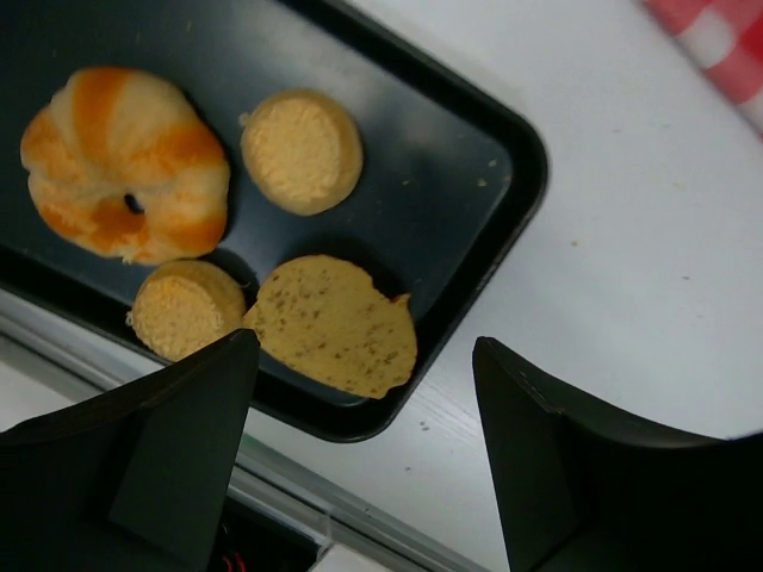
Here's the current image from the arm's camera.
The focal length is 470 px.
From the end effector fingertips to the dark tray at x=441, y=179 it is 16.4 centimeters.
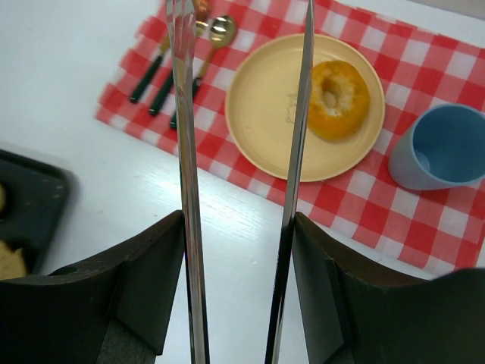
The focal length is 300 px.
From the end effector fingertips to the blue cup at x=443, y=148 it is 28.7 centimeters.
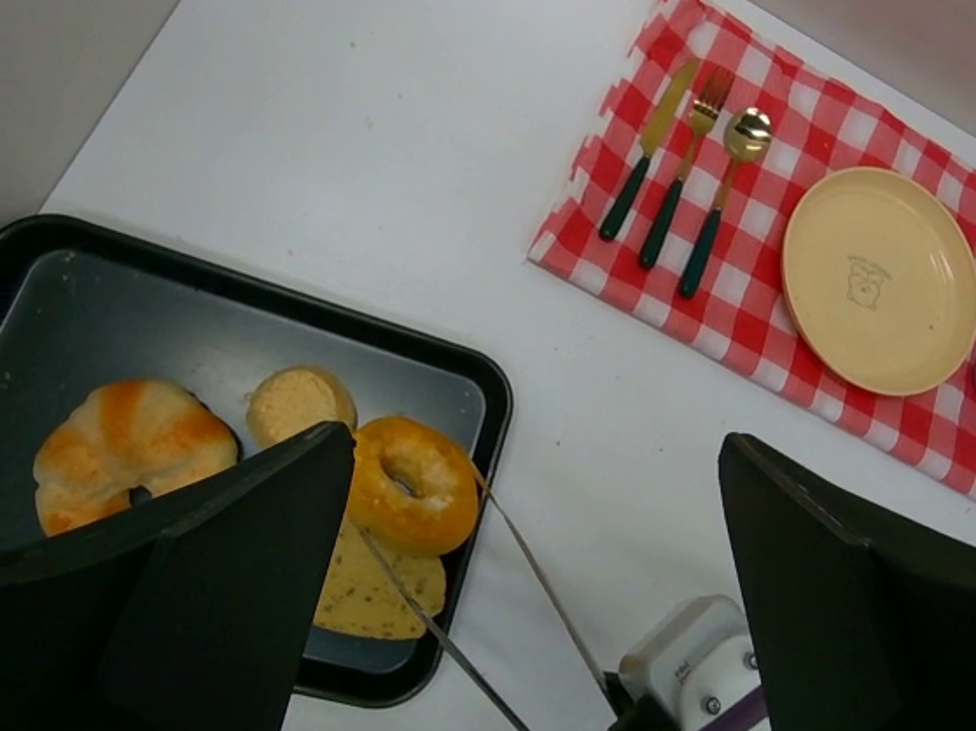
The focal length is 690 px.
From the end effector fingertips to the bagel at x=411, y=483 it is 31.8 centimeters.
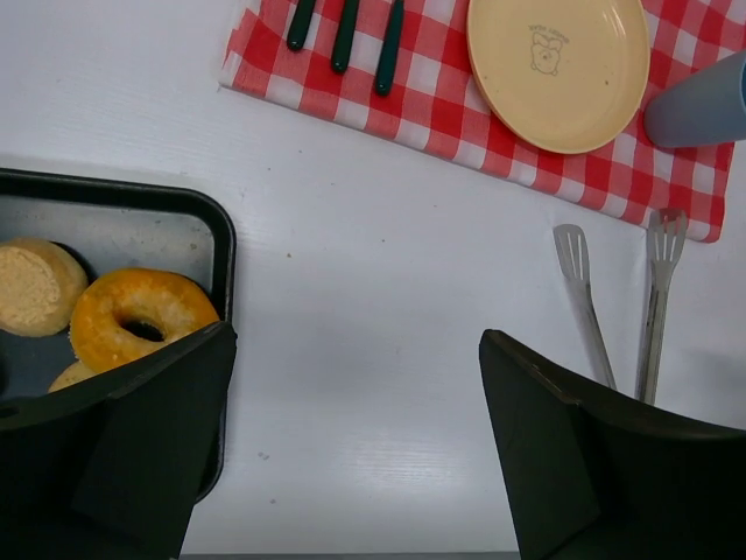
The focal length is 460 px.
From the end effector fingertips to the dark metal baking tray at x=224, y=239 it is 22.7 centimeters.
